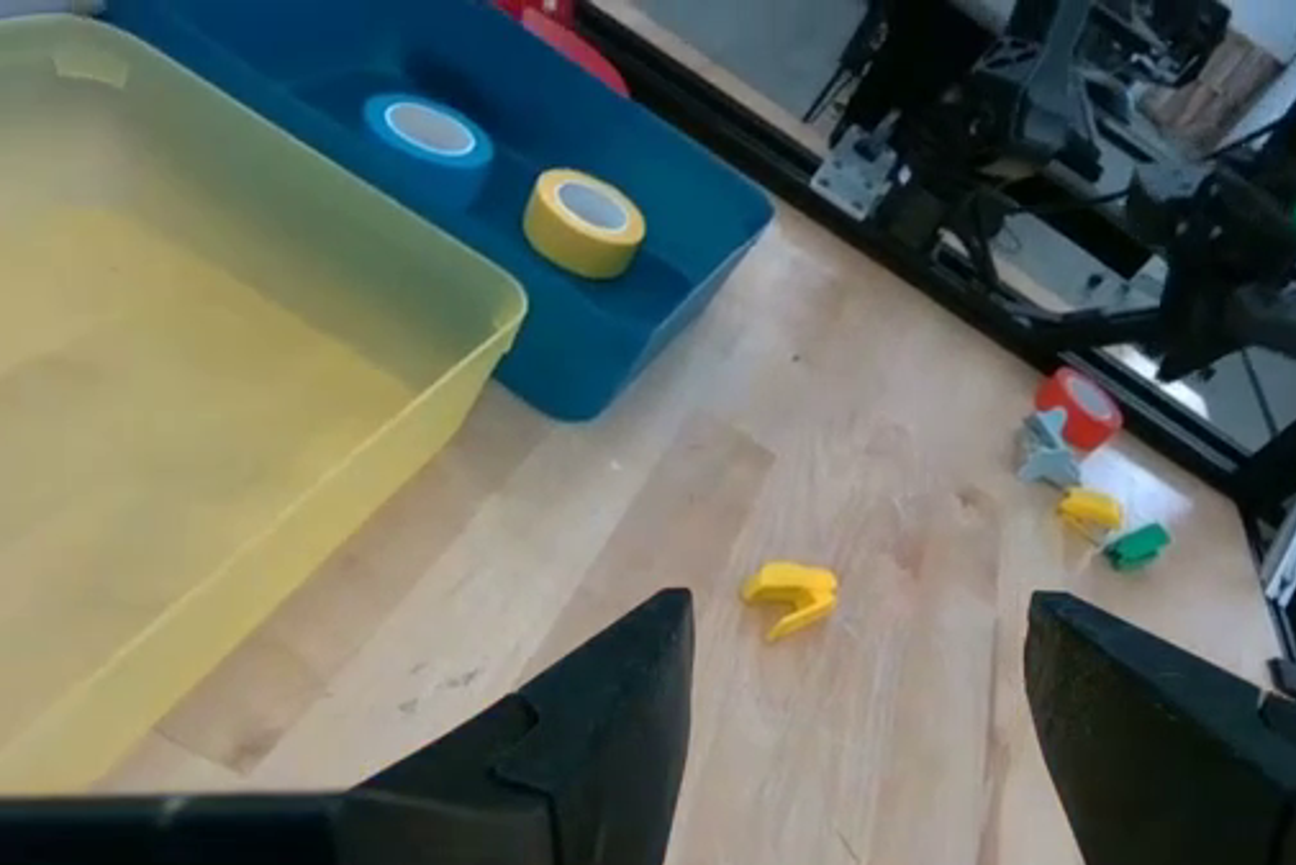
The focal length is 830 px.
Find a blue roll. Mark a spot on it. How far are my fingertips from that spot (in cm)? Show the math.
Where the fingertips would meet: at (853, 616), depth ≈ 11.0 cm
Blue roll: at (437, 139), depth ≈ 41.4 cm
Forward = object depth − fingertip depth = 41.4 − 11.0 = 30.4 cm
Right of the fingertips ≈ -18.0 cm
Down from the fingertips ≈ -18.5 cm
Distance = √(forward² + right² + down²) = √(30.4² + (-18.0)² + (-18.5)²) = 39.9 cm
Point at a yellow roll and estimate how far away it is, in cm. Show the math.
Pixel: (583, 222)
Opposite edges: (529, 197), (634, 250)
Apparent span = √((634 − 529)² + (250 − 197)²) = 118 px
Real span ≈ 5.9 cm
Depth = focal length × real span / apparent span = 830 × 5.9 / 118 = 41.5 cm
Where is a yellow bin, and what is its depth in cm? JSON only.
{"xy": [232, 334], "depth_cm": 31.2}
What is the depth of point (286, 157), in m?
0.301
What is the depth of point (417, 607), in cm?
27.9
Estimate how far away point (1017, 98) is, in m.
0.559
